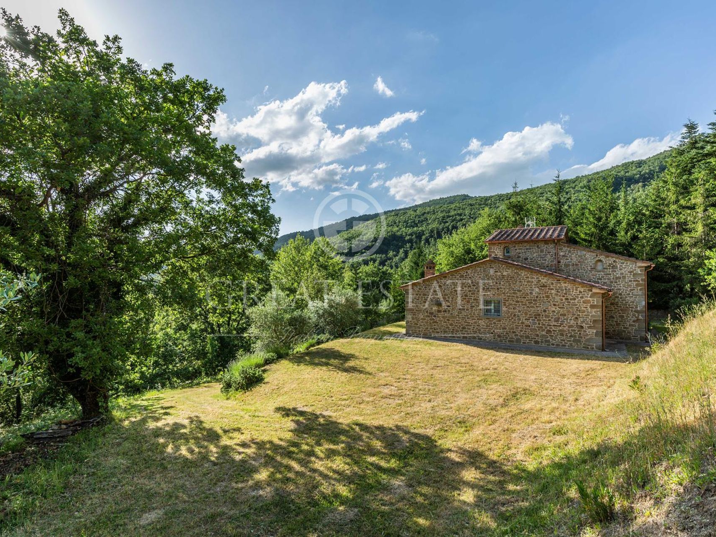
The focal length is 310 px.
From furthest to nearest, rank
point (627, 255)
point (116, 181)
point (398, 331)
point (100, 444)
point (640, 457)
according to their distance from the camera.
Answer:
1. point (627, 255)
2. point (398, 331)
3. point (116, 181)
4. point (100, 444)
5. point (640, 457)

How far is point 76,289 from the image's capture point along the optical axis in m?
6.95

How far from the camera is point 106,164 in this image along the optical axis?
6738mm

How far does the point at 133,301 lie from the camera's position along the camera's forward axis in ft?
25.3

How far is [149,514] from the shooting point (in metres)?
4.03

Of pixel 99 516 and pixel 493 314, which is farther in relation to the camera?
pixel 493 314

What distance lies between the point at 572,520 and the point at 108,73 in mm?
12602

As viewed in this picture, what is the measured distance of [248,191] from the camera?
9.71m

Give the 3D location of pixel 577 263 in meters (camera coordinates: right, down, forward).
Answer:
(10.99, -0.25, 15.69)

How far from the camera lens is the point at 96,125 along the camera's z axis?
6.08 meters

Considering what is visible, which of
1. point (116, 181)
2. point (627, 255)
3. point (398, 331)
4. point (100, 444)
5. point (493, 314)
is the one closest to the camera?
point (100, 444)

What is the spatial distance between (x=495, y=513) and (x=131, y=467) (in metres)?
5.89

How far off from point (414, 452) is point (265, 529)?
9.20 ft

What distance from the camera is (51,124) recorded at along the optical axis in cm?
572

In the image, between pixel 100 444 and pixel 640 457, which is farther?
pixel 100 444

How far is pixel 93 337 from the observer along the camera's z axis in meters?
6.56

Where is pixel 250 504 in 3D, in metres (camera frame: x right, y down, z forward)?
(-1.49, 3.26, 4.23)

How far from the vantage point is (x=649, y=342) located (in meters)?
13.7

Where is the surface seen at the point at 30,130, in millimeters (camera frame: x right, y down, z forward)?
(-6310, -2656, 5809)

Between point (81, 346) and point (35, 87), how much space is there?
4.94 metres

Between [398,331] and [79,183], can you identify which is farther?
[398,331]

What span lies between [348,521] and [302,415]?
385cm

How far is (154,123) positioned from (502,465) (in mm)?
10277
